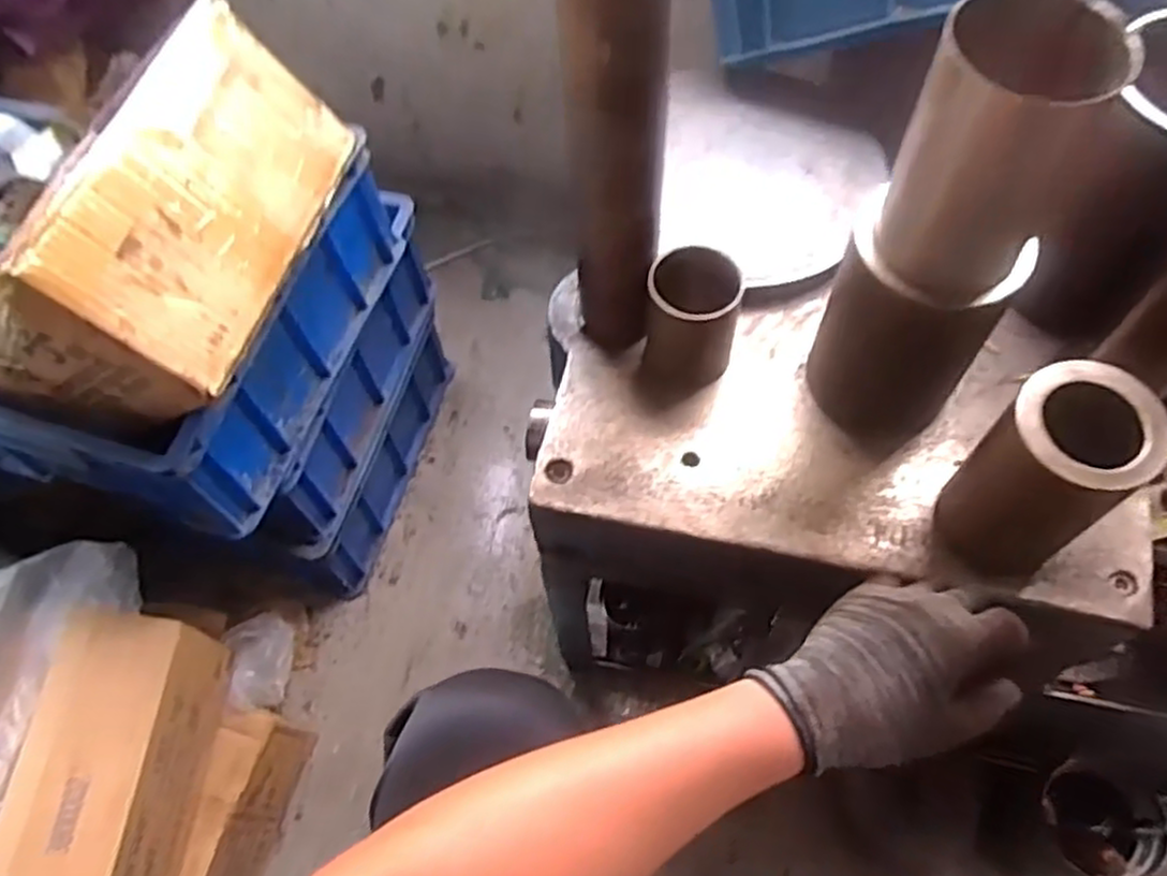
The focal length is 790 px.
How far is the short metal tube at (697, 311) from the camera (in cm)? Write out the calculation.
Edges: (697, 245), (681, 395)
Physical span ≈ 11.6 cm
Span in pixels = √((697 - 681)² + (395 - 245)²) = 151 px
Depth = focal length · physical span / span in pixels = 790 · 11.6 / 151 = 60.7 cm
